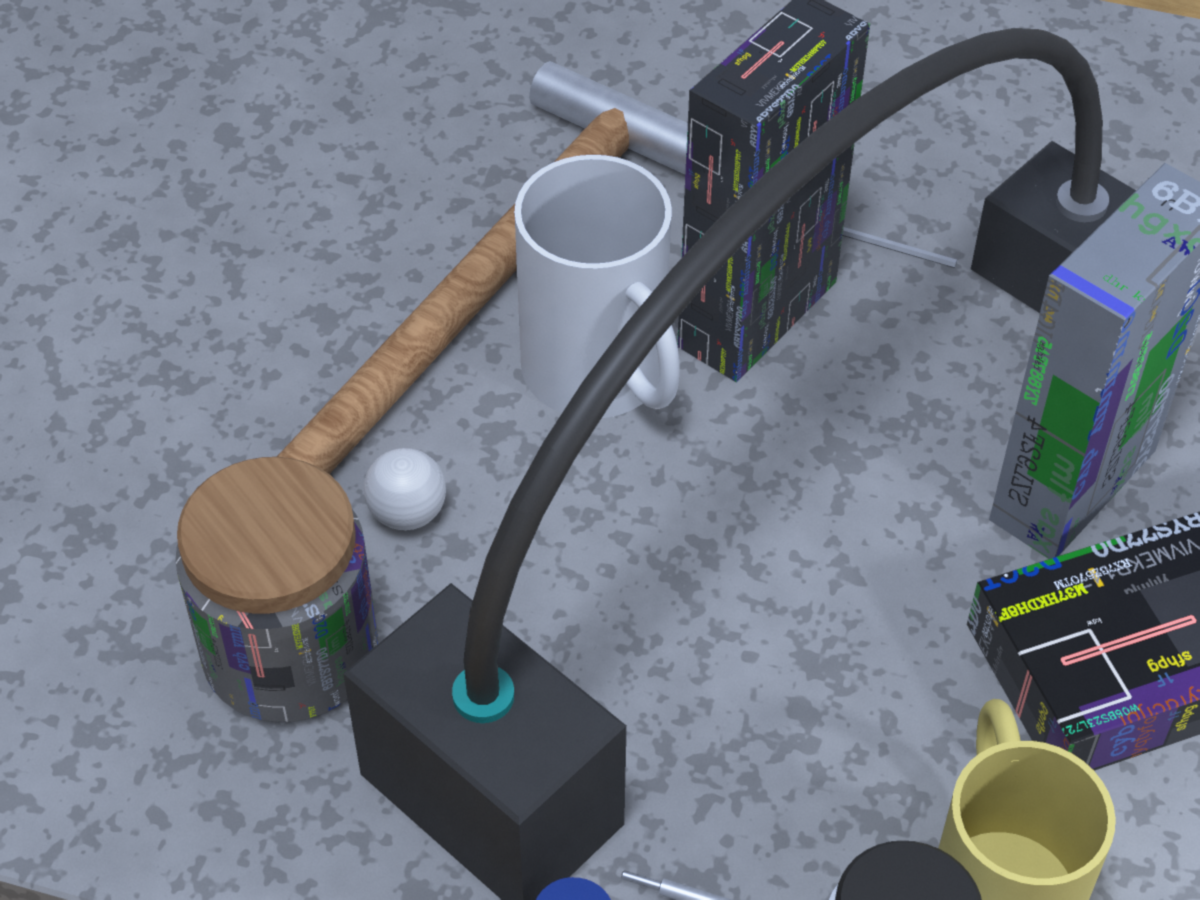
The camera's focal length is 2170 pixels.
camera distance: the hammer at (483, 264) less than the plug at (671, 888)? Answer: no
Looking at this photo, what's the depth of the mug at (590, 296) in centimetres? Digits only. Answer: 103.0
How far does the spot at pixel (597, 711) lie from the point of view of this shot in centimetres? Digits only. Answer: 89.4
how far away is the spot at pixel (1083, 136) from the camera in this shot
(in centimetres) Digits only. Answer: 108.7
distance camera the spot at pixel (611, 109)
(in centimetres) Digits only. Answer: 120.6
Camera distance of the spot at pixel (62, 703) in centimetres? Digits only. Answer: 99.9
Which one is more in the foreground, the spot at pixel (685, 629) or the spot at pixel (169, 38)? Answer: spot at pixel (685, 629)
